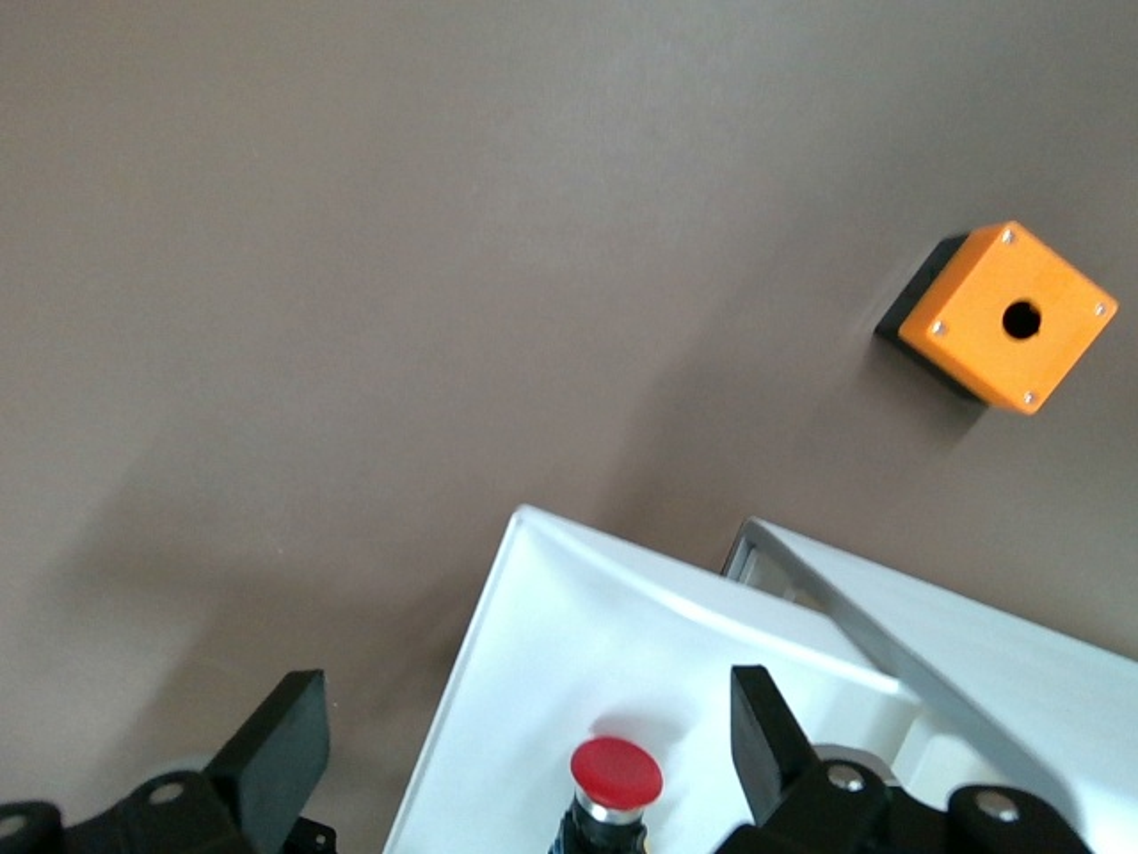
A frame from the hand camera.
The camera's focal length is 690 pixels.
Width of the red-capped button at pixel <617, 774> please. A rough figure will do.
Probably around 4 cm.
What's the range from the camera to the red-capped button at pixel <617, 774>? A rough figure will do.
It's 28 cm away.
